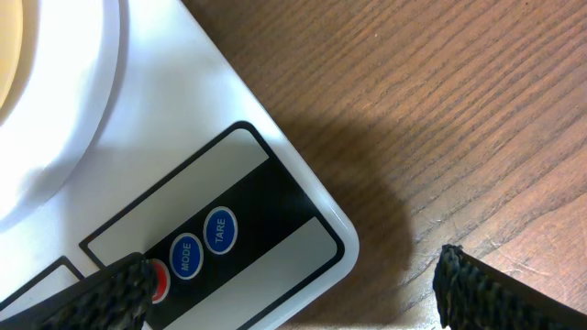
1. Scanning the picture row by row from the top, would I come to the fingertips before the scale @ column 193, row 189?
No.
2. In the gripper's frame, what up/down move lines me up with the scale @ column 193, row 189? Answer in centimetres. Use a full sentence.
The up/down move of the end effector in its own frame that lines it up with the scale @ column 193, row 189 is 2.4 centimetres up.
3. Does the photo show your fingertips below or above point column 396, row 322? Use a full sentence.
In the photo, the fingertips are above point column 396, row 322.
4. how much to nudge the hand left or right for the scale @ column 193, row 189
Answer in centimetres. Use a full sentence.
The lateral offset of the scale @ column 193, row 189 from the gripper fingertips is 3.1 centimetres to the left.
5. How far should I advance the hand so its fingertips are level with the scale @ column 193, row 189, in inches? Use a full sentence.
In the gripper's forward direction, the gap from the tips to the scale @ column 193, row 189 measures 0.4 inches.
